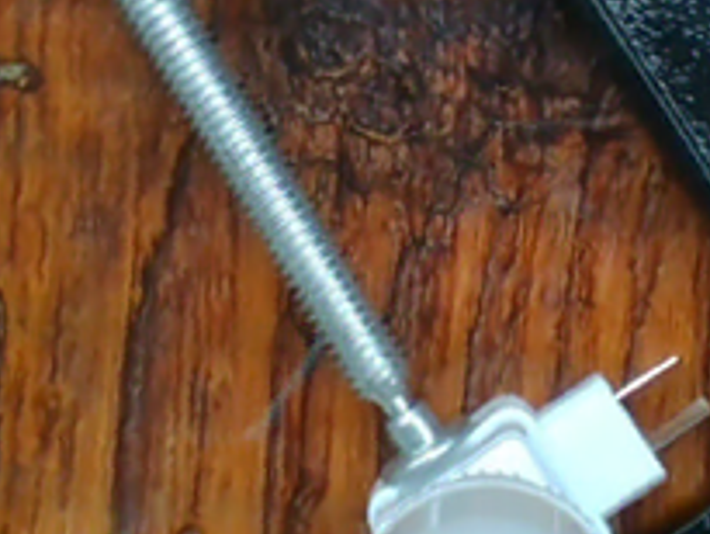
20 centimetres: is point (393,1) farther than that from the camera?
Yes
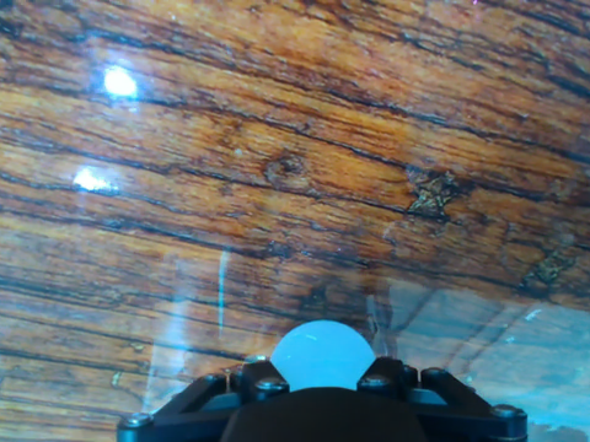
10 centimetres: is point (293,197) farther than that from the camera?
Yes
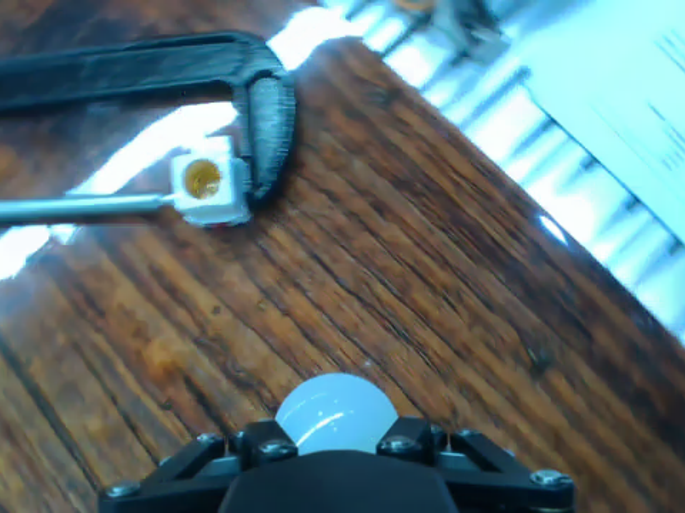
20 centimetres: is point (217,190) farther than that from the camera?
Yes
